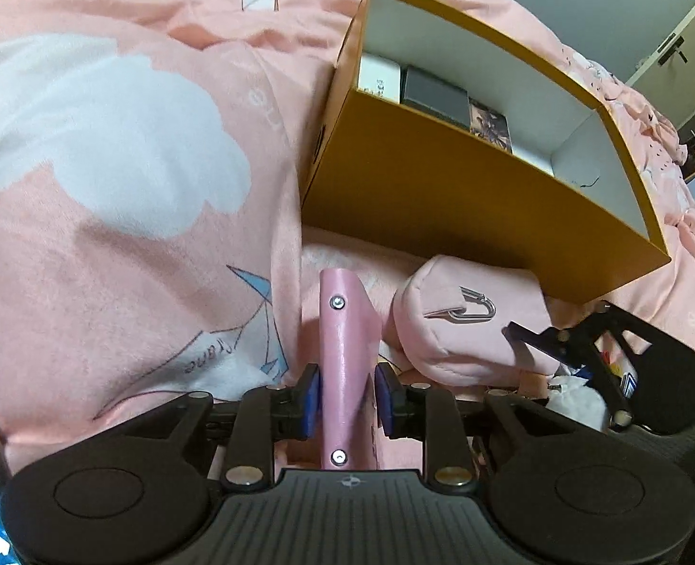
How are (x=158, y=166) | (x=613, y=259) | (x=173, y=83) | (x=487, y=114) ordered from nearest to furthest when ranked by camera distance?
(x=158, y=166), (x=173, y=83), (x=613, y=259), (x=487, y=114)

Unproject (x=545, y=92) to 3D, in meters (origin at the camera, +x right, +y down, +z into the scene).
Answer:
(0.221, -0.214, 0.311)

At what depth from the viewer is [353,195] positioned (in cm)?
20.9

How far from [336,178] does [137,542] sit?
0.191 m

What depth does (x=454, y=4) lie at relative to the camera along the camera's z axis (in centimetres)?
43.7

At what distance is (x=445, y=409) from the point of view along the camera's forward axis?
85 millimetres

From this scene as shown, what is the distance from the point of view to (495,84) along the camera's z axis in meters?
0.320

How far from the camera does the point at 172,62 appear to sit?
0.140 meters

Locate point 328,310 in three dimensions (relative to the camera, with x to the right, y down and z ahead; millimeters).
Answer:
(-8, 11, 145)

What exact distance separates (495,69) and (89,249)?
1.267 ft

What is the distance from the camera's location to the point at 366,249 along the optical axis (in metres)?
0.243

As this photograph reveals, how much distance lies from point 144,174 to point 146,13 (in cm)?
20.6

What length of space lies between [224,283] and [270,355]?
5.7cm

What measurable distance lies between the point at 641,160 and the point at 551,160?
0.507 metres

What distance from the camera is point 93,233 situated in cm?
8.1

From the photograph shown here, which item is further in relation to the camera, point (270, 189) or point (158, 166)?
point (270, 189)

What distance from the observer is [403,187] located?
0.651ft

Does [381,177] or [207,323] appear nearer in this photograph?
[207,323]

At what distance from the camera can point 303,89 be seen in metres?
0.256

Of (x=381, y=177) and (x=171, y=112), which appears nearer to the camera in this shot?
(x=171, y=112)

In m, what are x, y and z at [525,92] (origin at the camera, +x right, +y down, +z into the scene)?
(0.198, -0.213, 0.320)

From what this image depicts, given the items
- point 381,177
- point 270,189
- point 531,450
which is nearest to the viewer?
point 531,450

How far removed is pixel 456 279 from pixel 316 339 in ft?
0.303
